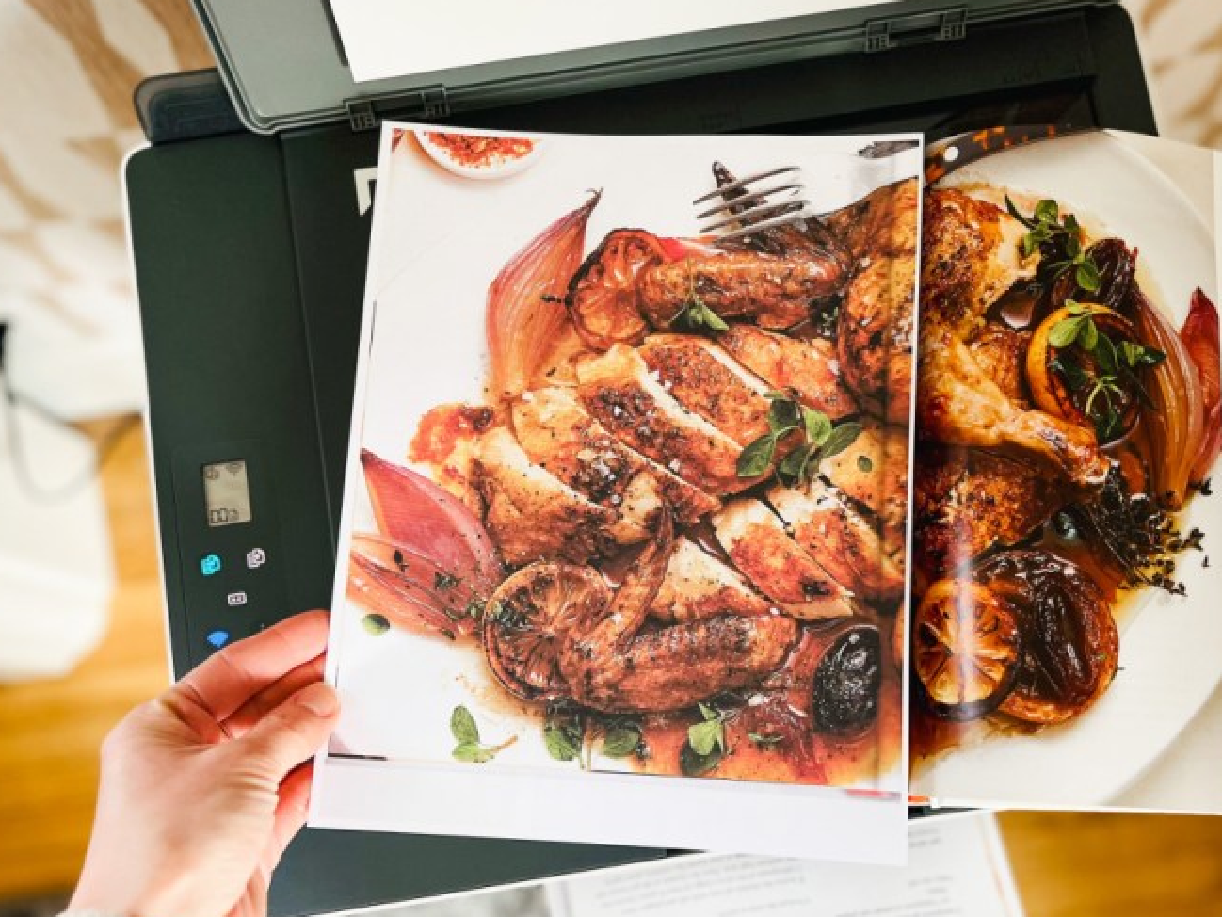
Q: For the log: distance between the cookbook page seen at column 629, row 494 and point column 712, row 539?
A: 3.8 cm
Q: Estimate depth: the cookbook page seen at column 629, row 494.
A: 62.4 cm
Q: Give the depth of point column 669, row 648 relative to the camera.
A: 61.3 cm
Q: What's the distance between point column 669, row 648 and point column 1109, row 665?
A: 17.2 cm
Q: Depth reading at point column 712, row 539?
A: 61.9 cm
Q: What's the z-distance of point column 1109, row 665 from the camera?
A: 60.5 cm
